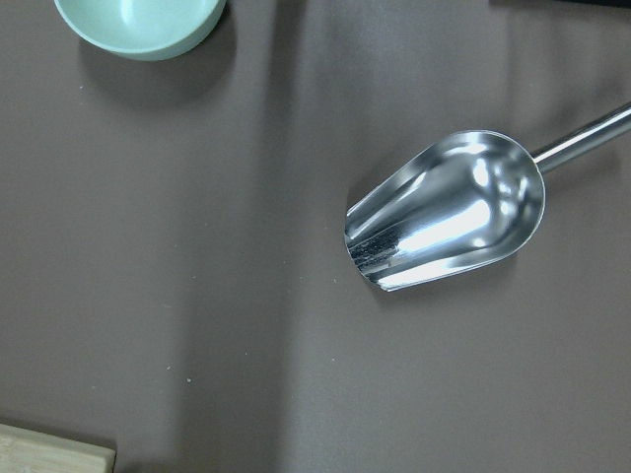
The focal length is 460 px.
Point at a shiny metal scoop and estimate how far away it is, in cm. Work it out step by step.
Pixel: (463, 206)
Edge pixels: (474, 131), (514, 251)
Size in the image = √((514 − 474)² + (251 − 131)²) = 126 px
True size ≈ 9.2 cm
Depth = focal length × true size / size in the image = 460 × 9.2 / 126 = 33.6 cm
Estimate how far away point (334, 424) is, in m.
0.362
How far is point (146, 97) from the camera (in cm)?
38.4
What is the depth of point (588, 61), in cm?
36.7
